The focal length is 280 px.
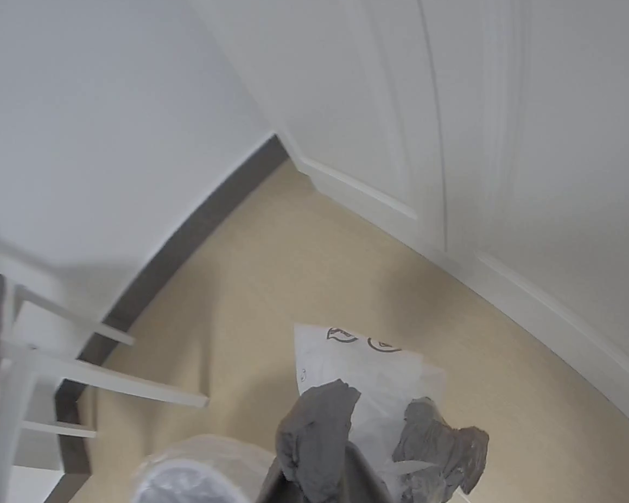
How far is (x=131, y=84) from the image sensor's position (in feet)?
1.685

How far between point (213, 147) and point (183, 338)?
0.507 m

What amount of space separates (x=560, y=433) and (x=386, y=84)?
1.680 feet

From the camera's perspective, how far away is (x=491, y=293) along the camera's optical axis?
0.387 m

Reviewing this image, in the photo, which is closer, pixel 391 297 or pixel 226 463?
pixel 226 463

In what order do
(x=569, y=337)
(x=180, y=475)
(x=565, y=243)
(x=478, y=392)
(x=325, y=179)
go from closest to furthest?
(x=565, y=243), (x=180, y=475), (x=569, y=337), (x=478, y=392), (x=325, y=179)

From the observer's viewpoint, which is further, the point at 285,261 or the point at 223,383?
the point at 285,261

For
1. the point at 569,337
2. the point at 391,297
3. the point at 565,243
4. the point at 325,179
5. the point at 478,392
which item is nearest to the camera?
the point at 565,243

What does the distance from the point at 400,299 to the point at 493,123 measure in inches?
14.34

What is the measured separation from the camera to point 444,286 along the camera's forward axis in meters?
0.476

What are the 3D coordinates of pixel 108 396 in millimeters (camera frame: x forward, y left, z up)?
(667, 643, -421)

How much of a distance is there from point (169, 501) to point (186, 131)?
743mm

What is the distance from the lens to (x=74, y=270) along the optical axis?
1.975 ft

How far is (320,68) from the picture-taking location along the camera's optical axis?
0.994 ft

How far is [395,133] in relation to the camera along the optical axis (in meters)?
0.298

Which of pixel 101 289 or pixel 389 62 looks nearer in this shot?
pixel 389 62

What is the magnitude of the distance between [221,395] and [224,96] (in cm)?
71.6

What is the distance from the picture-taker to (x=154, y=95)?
559 mm

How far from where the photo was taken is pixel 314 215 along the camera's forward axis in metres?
0.697

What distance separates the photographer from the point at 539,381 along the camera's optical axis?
0.326m

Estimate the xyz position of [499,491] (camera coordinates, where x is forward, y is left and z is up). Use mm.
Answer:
(263, -271, -333)

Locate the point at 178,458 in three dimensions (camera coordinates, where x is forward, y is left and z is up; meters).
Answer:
(0.243, 0.157, -0.226)

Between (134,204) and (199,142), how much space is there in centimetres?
22.7
